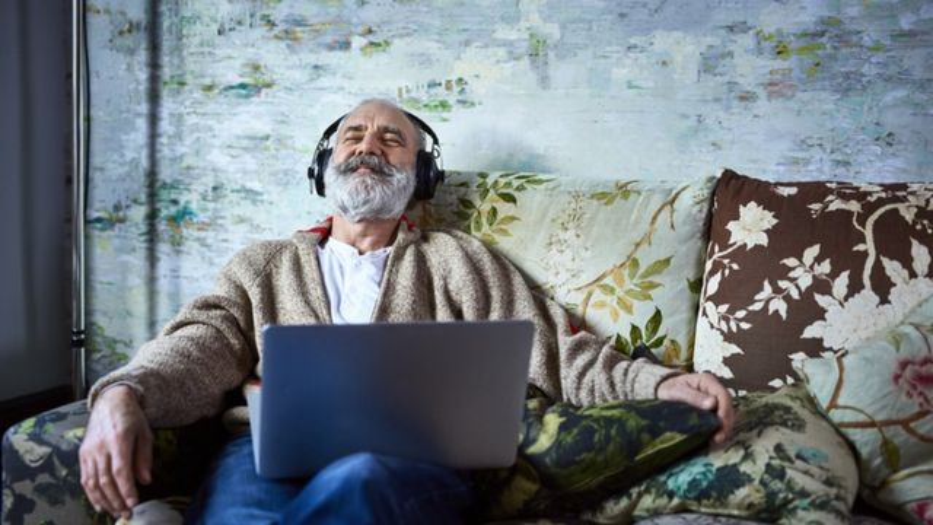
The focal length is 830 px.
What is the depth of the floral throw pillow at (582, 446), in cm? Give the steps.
Endpoints: (484, 516), (716, 415)
Real span ≈ 35.7 cm
Span in the image = sqrt((716 - 484)^2 + (516 - 415)^2) = 253 px
Distance = focal length * real span / span in the image = 830 * 35.7 / 253 = 117.1 cm
